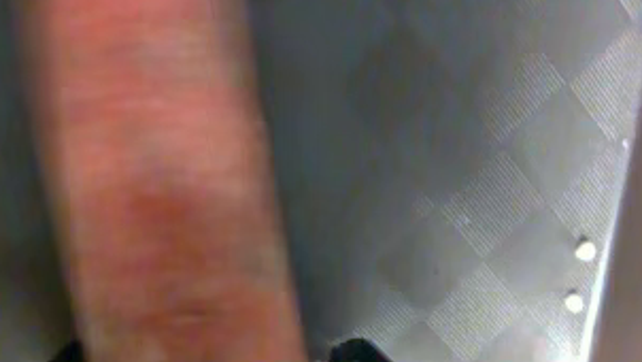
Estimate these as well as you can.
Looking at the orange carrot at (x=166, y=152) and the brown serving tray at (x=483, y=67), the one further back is the brown serving tray.
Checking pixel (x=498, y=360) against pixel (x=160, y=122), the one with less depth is pixel (x=160, y=122).
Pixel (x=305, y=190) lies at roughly 9.6 cm from the camera.
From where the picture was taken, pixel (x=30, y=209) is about 8.5 cm away.
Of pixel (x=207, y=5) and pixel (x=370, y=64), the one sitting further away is pixel (x=370, y=64).
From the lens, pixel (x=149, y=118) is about 6.9 cm away.
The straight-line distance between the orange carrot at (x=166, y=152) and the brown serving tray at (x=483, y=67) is 4.9 cm.
